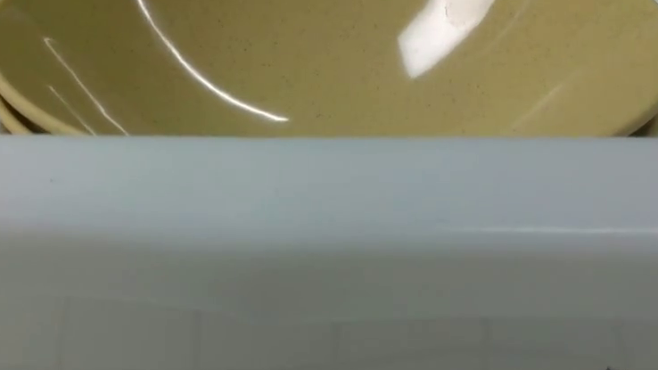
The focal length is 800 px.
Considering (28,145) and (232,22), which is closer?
(28,145)

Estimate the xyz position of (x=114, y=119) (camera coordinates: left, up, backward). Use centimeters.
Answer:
(8.1, 2.5, -30.2)

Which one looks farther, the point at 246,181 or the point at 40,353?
the point at 40,353

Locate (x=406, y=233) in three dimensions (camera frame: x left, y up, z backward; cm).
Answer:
(-1.3, -0.8, -13.5)

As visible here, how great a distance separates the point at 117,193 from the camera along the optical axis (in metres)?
0.140

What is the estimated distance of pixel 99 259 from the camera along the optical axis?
136 millimetres

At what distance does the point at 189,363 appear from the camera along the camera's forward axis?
0.606 feet

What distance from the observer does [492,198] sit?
0.461ft

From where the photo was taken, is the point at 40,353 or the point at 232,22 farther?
the point at 232,22

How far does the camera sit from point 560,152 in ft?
0.495

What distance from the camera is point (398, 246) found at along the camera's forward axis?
135 mm

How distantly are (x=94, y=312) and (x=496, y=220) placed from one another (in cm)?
9.0

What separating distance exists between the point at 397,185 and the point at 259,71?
0.224 m

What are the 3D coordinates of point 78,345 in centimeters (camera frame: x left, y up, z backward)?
(5.8, -3.7, -18.1)

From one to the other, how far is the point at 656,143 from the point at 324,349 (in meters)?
0.080

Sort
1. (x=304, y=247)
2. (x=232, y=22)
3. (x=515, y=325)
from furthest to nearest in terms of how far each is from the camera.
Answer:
(x=232, y=22) → (x=515, y=325) → (x=304, y=247)

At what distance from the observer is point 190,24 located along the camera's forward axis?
0.346 m

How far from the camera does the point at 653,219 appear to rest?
138mm

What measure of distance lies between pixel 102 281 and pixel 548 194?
0.259ft

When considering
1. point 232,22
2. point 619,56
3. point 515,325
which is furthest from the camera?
point 232,22

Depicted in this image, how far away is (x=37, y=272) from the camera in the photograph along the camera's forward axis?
138 mm

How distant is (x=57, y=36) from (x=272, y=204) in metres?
0.182
